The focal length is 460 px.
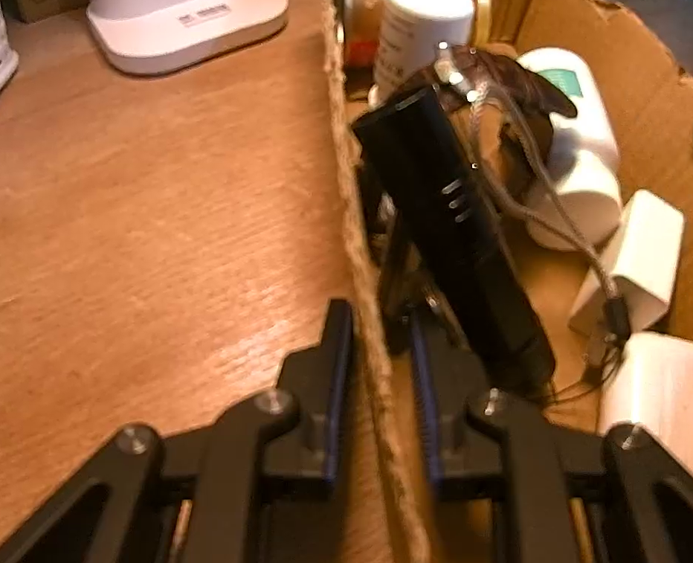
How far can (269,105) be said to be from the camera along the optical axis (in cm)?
18.3

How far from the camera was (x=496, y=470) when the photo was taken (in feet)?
0.233

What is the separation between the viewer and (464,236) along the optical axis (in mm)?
100

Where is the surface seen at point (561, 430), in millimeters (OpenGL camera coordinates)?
(41, -31, -79)

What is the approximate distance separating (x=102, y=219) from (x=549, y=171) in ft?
0.503

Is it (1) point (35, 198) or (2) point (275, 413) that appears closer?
(2) point (275, 413)

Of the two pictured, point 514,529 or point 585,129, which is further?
point 585,129

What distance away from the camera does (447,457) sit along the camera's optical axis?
7.5 centimetres

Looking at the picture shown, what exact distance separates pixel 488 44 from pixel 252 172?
156mm

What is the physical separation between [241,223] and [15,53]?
0.564ft

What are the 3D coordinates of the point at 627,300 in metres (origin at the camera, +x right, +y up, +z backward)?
(0.082, -0.009, -0.117)

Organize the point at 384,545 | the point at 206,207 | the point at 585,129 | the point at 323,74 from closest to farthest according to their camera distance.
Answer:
1. the point at 384,545
2. the point at 585,129
3. the point at 206,207
4. the point at 323,74

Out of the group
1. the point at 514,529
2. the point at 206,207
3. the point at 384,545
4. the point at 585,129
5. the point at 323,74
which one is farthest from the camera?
the point at 323,74

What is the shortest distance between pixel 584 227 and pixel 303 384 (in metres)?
0.105

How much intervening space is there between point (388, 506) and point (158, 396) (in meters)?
0.069

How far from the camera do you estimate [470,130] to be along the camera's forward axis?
0.100 metres

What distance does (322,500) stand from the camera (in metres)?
0.076

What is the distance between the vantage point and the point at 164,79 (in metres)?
0.185

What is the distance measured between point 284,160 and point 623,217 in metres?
0.126

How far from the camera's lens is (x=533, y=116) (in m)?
0.115

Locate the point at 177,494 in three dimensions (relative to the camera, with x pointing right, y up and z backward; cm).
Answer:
(-3.1, -4.0, -7.3)

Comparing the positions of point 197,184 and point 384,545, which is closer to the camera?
point 384,545

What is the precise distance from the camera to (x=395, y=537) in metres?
0.109
